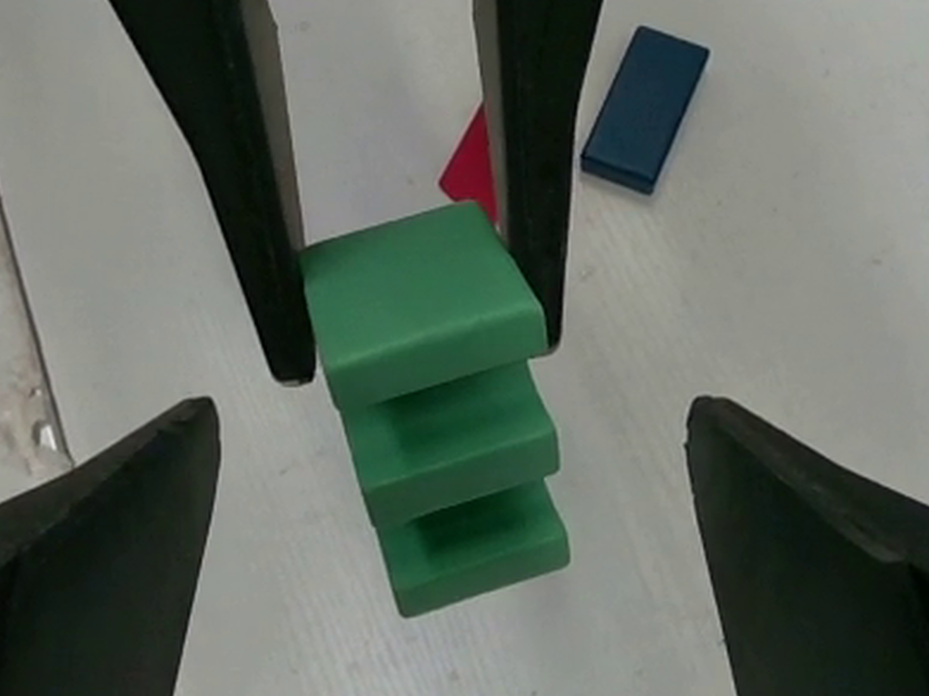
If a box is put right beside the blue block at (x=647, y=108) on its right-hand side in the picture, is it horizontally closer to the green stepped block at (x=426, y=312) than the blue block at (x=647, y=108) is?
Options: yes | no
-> no
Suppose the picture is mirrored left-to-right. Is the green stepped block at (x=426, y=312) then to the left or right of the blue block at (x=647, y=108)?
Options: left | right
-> right
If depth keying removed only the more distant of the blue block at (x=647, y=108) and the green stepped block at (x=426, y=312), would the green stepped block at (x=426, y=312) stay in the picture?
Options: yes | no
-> yes
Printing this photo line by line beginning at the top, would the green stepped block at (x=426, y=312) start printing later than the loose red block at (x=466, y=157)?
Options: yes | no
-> yes
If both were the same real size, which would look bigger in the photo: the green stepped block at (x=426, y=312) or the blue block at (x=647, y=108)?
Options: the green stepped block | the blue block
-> the green stepped block
